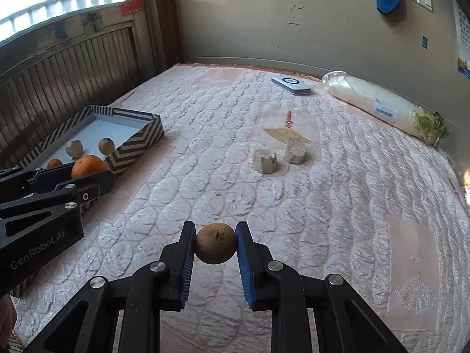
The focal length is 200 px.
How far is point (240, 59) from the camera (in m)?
0.698
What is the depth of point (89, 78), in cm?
46.4
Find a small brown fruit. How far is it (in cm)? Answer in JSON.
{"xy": [215, 248], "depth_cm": 10.3}
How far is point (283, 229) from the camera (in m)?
0.176
